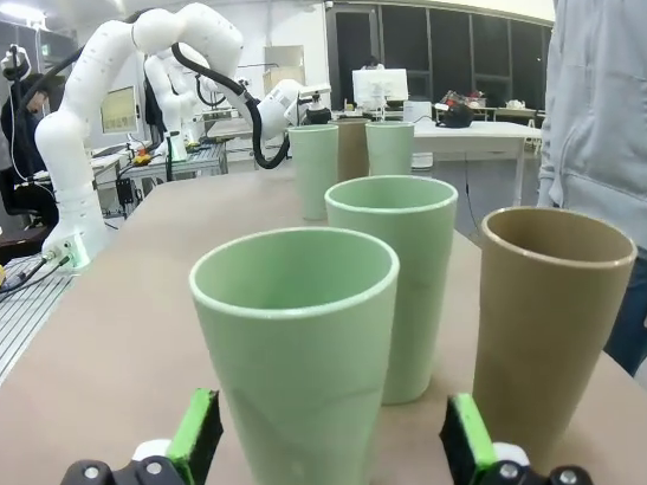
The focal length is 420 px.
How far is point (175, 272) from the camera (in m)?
0.59
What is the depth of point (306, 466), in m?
0.18
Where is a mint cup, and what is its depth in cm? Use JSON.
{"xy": [325, 317], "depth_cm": 14.4}
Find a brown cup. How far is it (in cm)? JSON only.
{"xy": [557, 266], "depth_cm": 16.2}
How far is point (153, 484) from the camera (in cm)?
8.4
